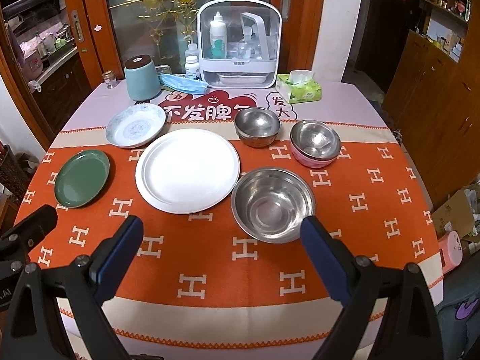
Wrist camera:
**Question:** Give me the direct distance from the large white plate at (x=188, y=169) to the green plate at (x=81, y=178). (Unit: centimeters) Tell me briefly.
**Answer:** They're about 27.9 cm apart.

**Question:** Let me know whether the smaller steel bowl at (x=257, y=125) exceeds 7 cm in width.
**Answer:** Yes.

